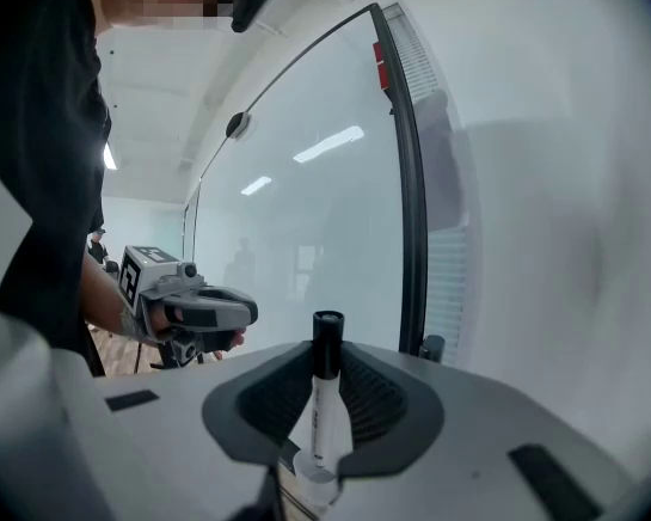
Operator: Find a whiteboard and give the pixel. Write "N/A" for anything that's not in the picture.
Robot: (300, 176)
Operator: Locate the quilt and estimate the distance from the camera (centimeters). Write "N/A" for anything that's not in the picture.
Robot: N/A
